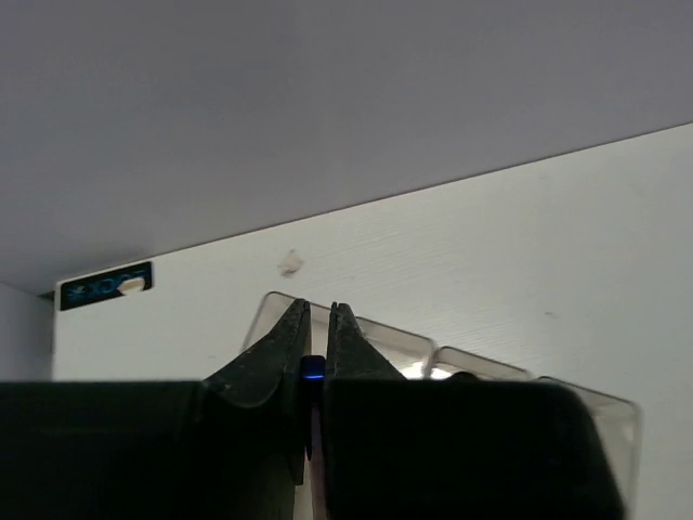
What is the direct line distance between the surface at (x=376, y=114) and the surface at (x=259, y=293)? -> 21.6 cm.
What is the direct line distance between the surface at (x=407, y=115) and the surface at (x=198, y=372)? -> 31.5 cm.
What is the direct line distance between the surface at (x=484, y=124) and the surface at (x=633, y=398)? -> 28.2 cm.
